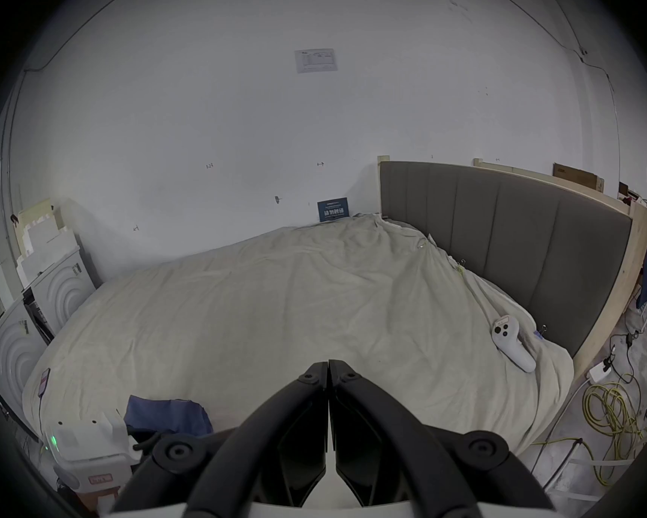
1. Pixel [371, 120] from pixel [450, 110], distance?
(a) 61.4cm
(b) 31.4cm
a
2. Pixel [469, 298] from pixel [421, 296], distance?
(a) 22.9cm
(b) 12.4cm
b
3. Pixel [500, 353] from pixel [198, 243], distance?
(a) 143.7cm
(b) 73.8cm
a
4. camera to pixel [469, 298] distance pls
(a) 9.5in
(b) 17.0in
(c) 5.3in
b
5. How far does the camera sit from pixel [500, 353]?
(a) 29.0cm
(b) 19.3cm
a
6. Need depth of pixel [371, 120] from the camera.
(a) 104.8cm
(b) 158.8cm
a
